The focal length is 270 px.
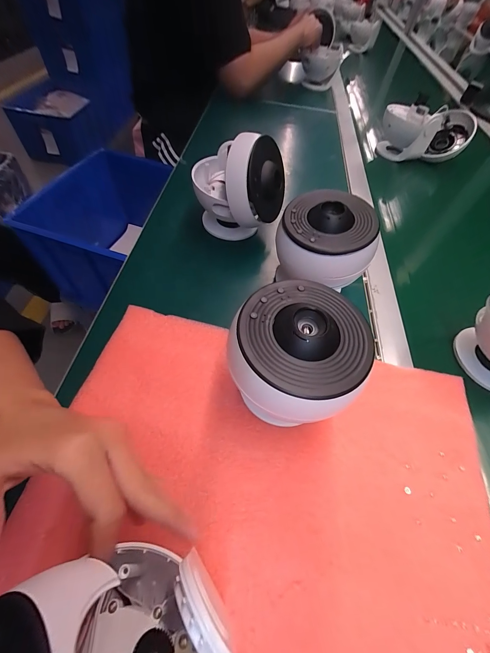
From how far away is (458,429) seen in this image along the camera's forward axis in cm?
27.9

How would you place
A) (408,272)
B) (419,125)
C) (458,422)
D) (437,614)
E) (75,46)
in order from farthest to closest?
(75,46)
(408,272)
(419,125)
(458,422)
(437,614)

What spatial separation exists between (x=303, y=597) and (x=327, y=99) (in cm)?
112.6

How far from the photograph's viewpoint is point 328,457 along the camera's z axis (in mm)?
256

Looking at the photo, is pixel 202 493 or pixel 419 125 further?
pixel 419 125

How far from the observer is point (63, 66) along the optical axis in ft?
6.33

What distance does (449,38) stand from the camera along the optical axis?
1561mm

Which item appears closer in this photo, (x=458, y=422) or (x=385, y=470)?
(x=385, y=470)

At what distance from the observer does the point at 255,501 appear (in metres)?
0.23

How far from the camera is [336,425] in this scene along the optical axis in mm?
272

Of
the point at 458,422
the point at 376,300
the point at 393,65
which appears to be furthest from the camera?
the point at 393,65

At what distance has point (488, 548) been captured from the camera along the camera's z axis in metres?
0.23

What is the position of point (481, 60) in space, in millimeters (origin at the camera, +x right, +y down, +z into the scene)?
(1164, -1309, 1336)

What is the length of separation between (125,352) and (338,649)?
11.76 inches

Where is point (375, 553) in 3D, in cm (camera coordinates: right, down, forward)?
(10.5, 18.3, 21.9)

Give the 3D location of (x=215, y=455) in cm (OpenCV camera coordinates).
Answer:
(-2.7, 11.9, 25.0)

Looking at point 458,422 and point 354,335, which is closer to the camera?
point 354,335

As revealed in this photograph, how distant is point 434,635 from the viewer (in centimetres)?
19.5

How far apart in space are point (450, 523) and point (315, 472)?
0.12 metres

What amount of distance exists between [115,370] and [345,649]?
11.42 inches

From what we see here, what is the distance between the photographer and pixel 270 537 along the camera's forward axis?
0.721 feet

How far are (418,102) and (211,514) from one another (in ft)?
2.57

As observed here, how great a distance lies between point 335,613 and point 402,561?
0.220 ft
